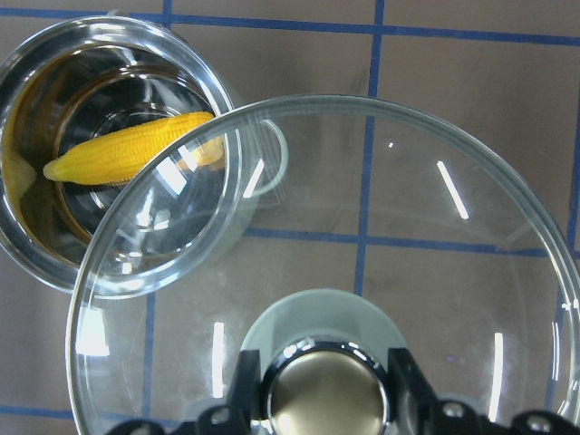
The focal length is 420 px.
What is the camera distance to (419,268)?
457 millimetres

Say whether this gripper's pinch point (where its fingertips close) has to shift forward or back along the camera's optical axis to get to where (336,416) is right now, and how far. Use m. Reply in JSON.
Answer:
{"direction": "back", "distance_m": 0.026}

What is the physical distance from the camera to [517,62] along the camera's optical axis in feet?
1.541

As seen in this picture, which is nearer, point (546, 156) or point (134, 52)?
point (134, 52)

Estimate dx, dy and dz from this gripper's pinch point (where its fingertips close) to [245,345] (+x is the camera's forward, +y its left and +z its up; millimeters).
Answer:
(0, 30, 10)

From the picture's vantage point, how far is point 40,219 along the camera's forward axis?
40.2cm

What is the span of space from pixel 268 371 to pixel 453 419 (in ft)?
0.198

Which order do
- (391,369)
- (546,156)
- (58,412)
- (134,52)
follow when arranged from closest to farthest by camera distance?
1. (391,369)
2. (134,52)
3. (546,156)
4. (58,412)

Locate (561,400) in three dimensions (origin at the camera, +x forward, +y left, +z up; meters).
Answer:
(0.194, -0.124, -0.086)

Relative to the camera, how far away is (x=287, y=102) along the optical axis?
203 millimetres

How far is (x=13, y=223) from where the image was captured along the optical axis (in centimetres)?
37.0

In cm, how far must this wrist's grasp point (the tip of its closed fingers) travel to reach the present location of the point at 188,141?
12.2

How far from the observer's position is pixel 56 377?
506mm

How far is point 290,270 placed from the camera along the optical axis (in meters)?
0.427

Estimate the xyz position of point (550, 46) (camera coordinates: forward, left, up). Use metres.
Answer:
(0.467, -0.286, 0.189)

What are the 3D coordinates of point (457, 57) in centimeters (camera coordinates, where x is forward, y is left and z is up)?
(47.2, -18.2, 17.8)

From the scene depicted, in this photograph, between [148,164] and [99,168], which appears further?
[99,168]

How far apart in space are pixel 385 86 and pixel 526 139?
171 mm

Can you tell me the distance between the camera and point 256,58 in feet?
1.575

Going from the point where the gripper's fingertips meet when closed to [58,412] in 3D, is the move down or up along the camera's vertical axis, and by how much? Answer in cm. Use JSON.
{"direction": "down", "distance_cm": 18.2}

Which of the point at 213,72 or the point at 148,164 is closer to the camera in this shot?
the point at 148,164

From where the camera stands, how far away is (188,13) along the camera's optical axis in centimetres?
48.1

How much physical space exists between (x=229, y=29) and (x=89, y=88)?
16.8 cm

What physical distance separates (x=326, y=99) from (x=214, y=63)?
32.4cm

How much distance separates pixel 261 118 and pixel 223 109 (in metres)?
0.158

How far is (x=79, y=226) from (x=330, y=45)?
1.115 feet

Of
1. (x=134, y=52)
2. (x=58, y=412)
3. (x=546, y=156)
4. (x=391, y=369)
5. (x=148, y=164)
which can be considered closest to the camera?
(x=391, y=369)
